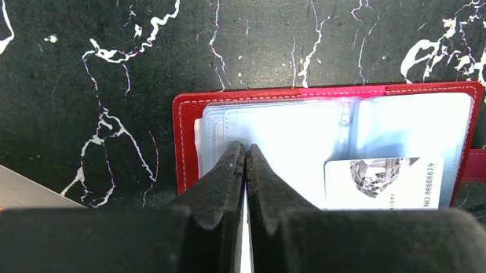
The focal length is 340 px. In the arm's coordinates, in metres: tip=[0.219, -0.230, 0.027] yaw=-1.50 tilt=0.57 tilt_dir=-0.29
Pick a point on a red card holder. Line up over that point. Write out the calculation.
Red card holder: at (189, 103)
Where the gripper would land: (238, 138)
Error right in the picture ≈ -0.022 m
Error up in the picture ≈ 0.019 m
Picture right, in the arm's axes = (cos(yaw), sin(yaw)) = (cos(-1.50), sin(-1.50)) = (0.071, -0.997)
Picture up, in the arm's axes = (-sin(yaw), cos(yaw)) = (0.997, 0.071)
Move = error right * picture right + error up * picture up = -0.022 * (0.071, -0.997) + 0.019 * (0.997, 0.071) = (0.017, 0.023) m
Goal = tip + move = (0.219, -0.230) + (0.017, 0.023) = (0.236, -0.207) m
Length of the move = sqrt(0.017^2 + 0.023^2) = 0.029 m
Lined up already (within 0.02 m)? 0.029 >= 0.02, so no
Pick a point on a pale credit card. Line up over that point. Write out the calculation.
Pale credit card: at (388, 183)
Where the gripper would land: (238, 138)
Error right in the picture ≈ 0.069 m
Error up in the picture ≈ -0.021 m
Picture right, in the arm's axes = (cos(yaw), sin(yaw)) = (cos(-1.50), sin(-1.50)) = (0.071, -0.997)
Picture up, in the arm's axes = (-sin(yaw), cos(yaw)) = (0.997, 0.071)
Move = error right * picture right + error up * picture up = 0.069 * (0.071, -0.997) + (-0.021) * (0.997, 0.071) = (-0.016, -0.070) m
Goal = tip + move = (0.219, -0.230) + (-0.016, -0.070) = (0.203, -0.300) m
Length of the move = sqrt((-0.016)^2 + (-0.070)^2) = 0.072 m
Lined up already (within 0.02 m)? 0.072 >= 0.02, so no
